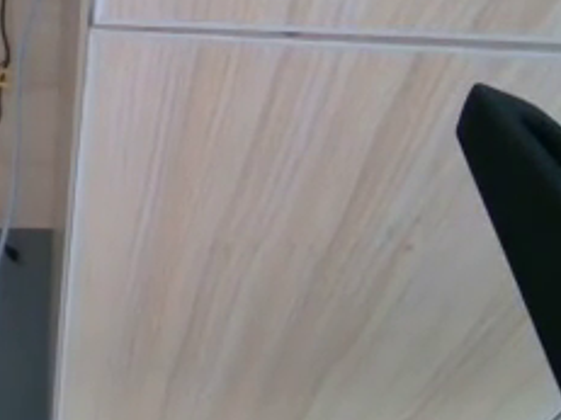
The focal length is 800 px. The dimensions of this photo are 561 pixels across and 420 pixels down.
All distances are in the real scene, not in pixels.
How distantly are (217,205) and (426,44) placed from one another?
0.15 meters

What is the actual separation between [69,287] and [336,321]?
191mm

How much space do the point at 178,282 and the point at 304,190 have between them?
11.4 cm

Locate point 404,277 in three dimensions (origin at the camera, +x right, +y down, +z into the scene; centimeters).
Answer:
(7.7, 4.5, 56.9)

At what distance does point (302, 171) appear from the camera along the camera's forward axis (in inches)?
18.27

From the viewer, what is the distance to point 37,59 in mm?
993

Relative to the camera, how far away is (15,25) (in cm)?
94.5

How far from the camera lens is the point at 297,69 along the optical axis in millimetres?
403

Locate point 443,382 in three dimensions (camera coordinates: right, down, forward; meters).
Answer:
(0.121, 0.135, 0.698)

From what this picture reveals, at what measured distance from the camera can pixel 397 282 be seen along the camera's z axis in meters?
0.57

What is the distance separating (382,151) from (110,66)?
0.524 feet

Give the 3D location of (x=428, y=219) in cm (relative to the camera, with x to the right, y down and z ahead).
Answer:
(8.5, 0.6, 52.1)

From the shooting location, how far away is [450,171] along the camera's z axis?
0.49 metres

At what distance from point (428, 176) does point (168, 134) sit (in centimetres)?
15.2

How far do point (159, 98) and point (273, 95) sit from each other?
57 millimetres

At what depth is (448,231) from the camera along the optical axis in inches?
21.00

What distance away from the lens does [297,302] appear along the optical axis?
22.61 inches

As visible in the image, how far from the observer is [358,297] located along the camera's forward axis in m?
0.58
